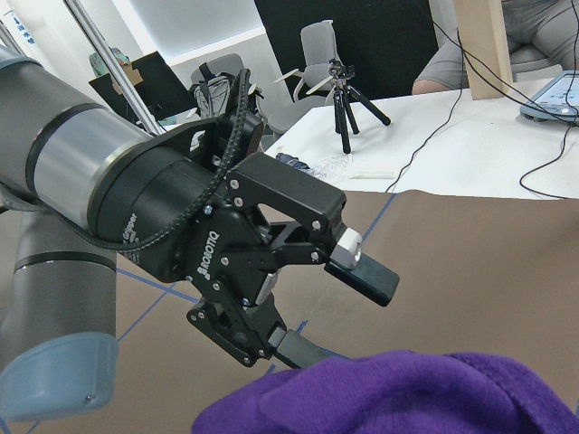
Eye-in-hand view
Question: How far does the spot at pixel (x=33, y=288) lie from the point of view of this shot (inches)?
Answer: Somewhere near 12.8 inches.

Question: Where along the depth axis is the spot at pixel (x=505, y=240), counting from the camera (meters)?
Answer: Approximately 0.681 meters.

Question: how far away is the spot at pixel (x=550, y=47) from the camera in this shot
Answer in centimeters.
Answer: Somewhere near 135.0 centimeters.

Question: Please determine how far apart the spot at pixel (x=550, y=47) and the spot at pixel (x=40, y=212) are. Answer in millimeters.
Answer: Best guess: 1549 millimeters.

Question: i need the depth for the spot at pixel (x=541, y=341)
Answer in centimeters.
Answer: Its depth is about 53.0 centimeters.

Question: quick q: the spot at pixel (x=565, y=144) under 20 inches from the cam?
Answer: no

